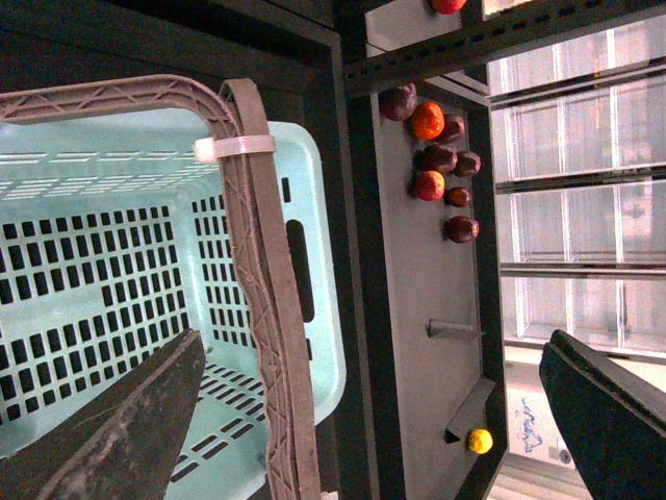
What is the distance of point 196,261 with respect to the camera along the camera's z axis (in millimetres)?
487

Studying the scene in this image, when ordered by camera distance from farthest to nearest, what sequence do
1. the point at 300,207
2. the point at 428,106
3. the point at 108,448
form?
1. the point at 428,106
2. the point at 300,207
3. the point at 108,448

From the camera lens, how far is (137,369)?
3.13 inches

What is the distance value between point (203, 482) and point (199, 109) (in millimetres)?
269

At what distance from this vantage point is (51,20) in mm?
375

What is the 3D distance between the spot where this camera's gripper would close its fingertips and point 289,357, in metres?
0.111

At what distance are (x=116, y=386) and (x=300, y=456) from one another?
159 mm

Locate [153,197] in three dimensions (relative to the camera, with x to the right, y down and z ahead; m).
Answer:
(-0.196, -0.063, 0.452)

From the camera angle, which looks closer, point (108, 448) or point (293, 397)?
point (108, 448)

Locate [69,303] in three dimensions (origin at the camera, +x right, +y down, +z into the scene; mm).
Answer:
(-251, 47, 392)

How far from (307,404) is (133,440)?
0.152 m

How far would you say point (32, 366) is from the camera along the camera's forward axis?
36.8 centimetres

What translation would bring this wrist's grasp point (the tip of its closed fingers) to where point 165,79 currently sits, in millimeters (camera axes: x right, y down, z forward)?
(-86, -102, 89)

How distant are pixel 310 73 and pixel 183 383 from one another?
63.0cm

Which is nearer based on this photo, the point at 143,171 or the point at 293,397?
the point at 293,397

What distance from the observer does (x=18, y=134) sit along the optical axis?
0.208m

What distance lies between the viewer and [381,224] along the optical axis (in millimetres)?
749

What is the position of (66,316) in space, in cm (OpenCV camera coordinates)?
(-25.3, 5.8, 38.9)

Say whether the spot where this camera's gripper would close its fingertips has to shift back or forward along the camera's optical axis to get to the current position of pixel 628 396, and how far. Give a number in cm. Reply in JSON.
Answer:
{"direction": "back", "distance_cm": 2.7}

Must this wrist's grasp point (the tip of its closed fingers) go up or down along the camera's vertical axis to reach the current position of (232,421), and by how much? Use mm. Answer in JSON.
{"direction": "down", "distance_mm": 133}

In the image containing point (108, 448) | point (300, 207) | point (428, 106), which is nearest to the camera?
point (108, 448)

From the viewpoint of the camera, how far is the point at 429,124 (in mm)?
982

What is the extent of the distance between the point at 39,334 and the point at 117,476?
38.3cm

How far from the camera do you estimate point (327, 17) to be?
641 mm

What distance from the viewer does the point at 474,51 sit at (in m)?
0.545

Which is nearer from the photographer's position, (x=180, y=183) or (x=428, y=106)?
(x=180, y=183)
